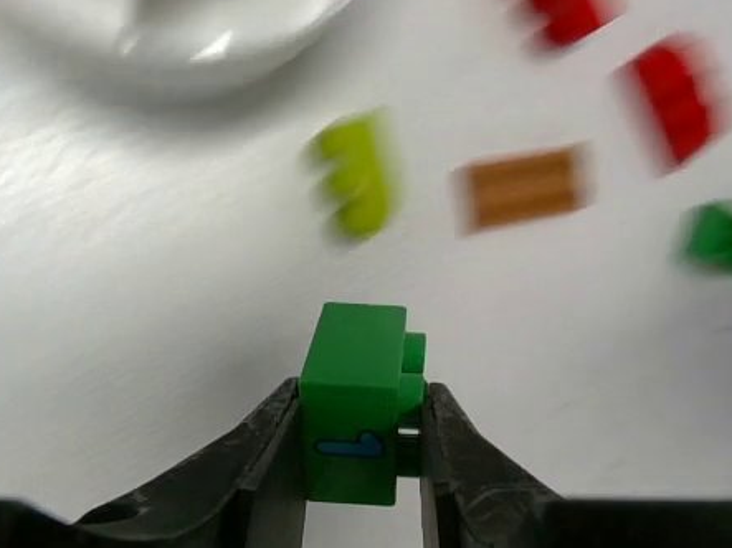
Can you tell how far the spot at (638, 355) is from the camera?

34.7 centimetres

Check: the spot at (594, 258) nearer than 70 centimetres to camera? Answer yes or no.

yes

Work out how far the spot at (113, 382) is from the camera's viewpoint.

26.5 centimetres

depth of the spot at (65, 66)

25.2 centimetres

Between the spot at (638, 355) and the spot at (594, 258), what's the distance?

6.3 centimetres

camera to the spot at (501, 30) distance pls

30.7 centimetres

